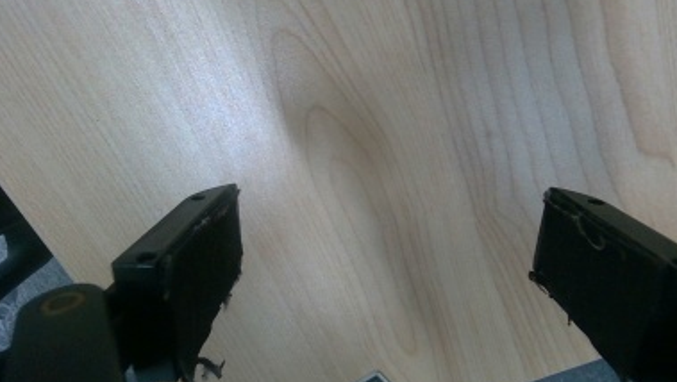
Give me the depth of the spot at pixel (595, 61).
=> I'd estimate 14.3 centimeters.
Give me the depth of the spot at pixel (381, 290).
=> I'd estimate 17.5 centimeters.
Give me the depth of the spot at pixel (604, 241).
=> I'd estimate 7.5 centimeters.
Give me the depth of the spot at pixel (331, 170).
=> I'd estimate 15.6 centimeters.
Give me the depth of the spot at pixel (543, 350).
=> I'd estimate 18.8 centimeters.
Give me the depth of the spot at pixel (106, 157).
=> I'd estimate 15.2 centimeters.
